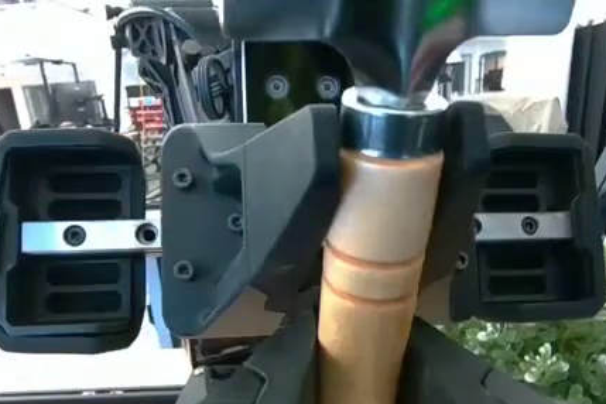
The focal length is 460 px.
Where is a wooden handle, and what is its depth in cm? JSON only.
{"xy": [376, 239], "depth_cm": 7.5}
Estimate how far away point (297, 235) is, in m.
0.09
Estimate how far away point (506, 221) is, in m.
0.15
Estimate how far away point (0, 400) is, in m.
0.53
